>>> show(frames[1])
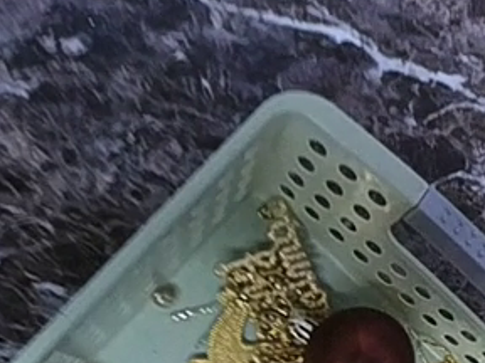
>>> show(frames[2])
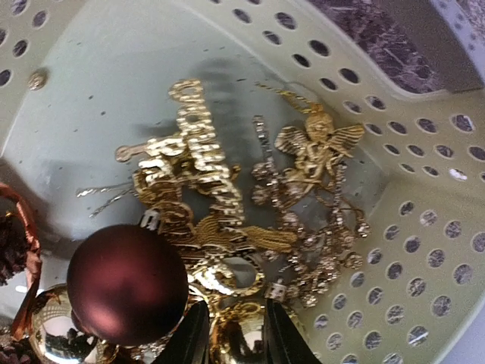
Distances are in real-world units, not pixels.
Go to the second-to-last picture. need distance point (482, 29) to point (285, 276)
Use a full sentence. The distance separating point (482, 29) and point (285, 276) is roughly 8.1 inches.
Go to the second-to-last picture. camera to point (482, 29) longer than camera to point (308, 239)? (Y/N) Y
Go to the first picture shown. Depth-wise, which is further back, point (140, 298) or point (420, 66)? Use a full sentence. Measured from the camera, the farther of point (140, 298) and point (420, 66) is point (420, 66).
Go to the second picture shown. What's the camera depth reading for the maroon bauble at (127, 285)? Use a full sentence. The z-distance from the camera to the maroon bauble at (127, 285) is 2.9 inches.
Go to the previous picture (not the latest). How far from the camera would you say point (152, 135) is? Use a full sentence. The estimated depth of point (152, 135) from the camera is 11.2 inches.
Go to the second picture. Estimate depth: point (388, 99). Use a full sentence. The picture puts point (388, 99) at a depth of 3.1 inches.
